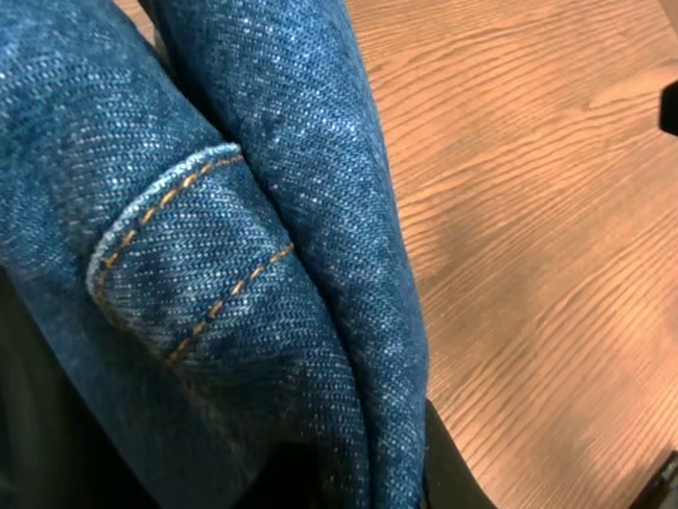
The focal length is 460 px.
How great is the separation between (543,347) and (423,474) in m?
0.416

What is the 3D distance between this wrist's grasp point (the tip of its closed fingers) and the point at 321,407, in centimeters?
2.1

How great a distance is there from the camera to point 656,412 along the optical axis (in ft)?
1.528

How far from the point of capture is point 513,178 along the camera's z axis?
0.462 metres

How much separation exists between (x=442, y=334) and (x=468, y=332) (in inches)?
1.07

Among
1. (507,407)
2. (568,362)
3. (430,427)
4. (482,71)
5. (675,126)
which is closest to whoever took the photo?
(430,427)

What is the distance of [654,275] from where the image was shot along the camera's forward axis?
50.9 centimetres

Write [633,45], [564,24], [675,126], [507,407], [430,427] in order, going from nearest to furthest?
[430,427], [675,126], [507,407], [564,24], [633,45]

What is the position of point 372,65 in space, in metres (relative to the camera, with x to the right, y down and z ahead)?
(0.032, -0.177, 0.429)

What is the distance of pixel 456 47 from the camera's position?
1.546ft

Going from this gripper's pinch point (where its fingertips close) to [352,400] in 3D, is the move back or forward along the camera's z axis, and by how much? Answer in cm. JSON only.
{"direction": "back", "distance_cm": 1.7}

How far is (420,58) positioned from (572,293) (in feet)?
0.931

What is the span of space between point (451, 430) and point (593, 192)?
12.44 inches

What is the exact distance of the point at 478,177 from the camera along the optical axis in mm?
445

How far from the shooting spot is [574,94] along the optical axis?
0.524 metres

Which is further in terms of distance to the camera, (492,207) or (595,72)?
(595,72)

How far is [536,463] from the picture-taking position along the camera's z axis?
0.400m

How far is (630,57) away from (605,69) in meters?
0.064

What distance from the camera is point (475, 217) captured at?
43.3cm

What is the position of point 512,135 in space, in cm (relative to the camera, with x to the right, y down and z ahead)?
(18.3, -12.6, 47.3)

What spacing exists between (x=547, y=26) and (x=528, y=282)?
32.0 centimetres

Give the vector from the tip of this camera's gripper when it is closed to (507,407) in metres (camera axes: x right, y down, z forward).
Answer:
(0.147, 0.104, 0.307)

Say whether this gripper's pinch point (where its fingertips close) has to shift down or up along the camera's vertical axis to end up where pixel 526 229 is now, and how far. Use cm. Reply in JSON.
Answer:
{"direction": "up", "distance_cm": 5.9}

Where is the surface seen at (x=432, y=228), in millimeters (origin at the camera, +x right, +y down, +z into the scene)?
(86, -24, 413)

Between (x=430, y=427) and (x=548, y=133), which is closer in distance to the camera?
(x=430, y=427)

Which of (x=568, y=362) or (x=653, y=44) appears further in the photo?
(x=653, y=44)

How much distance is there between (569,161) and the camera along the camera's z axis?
0.497 meters
